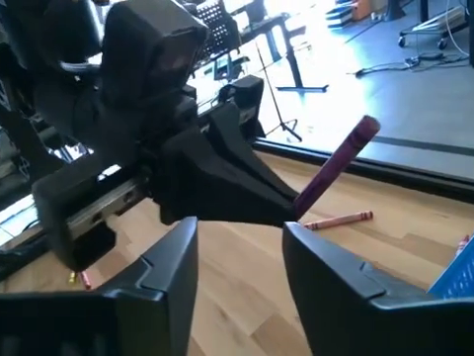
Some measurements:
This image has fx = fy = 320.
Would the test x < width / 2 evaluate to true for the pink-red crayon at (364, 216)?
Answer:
no
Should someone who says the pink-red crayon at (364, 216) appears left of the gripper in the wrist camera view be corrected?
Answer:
yes
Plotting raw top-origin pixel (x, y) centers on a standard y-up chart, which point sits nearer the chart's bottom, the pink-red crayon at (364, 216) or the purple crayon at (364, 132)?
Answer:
the purple crayon
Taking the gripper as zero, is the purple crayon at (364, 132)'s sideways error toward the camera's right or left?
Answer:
right
